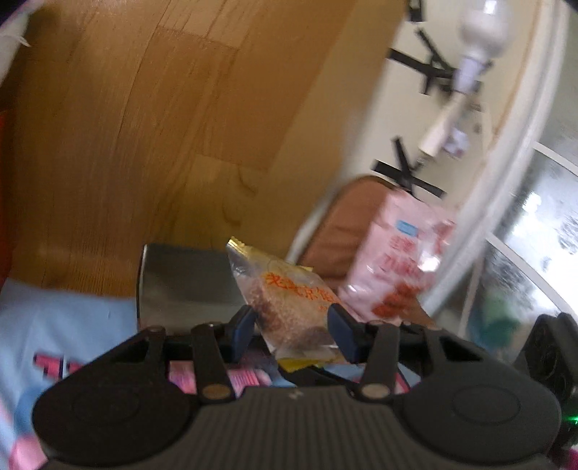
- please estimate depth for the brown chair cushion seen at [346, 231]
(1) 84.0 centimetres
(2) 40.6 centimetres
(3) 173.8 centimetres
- 2
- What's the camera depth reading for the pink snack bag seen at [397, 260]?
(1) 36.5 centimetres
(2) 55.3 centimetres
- 1
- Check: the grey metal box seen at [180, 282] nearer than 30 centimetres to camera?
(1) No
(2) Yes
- 2
